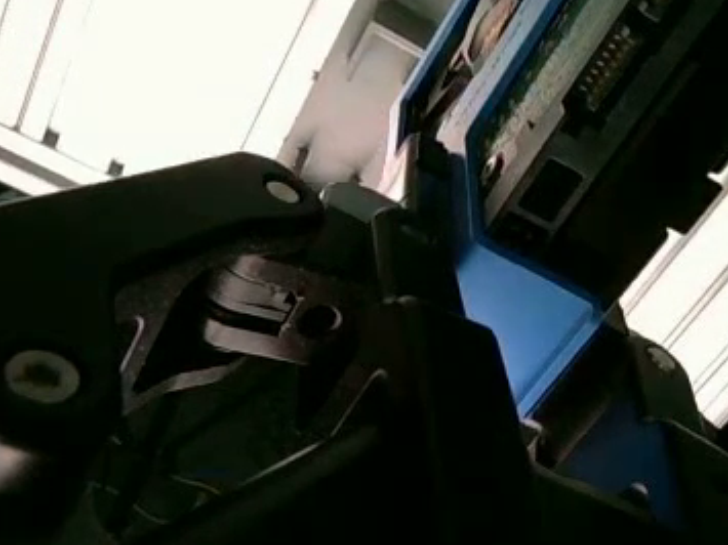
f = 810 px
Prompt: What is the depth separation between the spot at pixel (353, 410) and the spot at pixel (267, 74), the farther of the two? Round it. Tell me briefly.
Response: Looks like 36 cm.

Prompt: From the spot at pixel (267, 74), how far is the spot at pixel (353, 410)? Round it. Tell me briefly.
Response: Approximately 38 cm.

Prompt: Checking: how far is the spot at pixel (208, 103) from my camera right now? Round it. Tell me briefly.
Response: About 47 cm.

